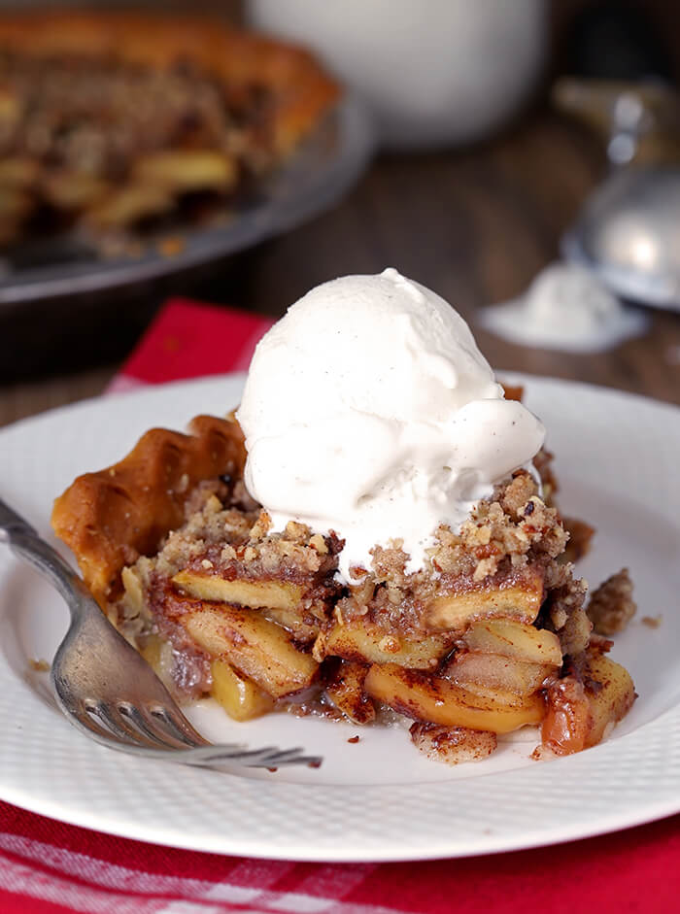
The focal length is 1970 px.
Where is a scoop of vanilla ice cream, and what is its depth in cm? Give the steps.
Location: (377, 418)
Edge pixels: (260, 345), (491, 490)
Span in the image = sqrt((491 - 260)^2 + (490 - 345)^2) = 273 px
Real span ≈ 5.6 cm
Distance = focal length * real span / span in the image = 1970 * 5.6 / 273 = 40.4 cm
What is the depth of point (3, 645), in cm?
42.4
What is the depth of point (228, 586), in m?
0.404
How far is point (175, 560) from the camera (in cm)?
42.0
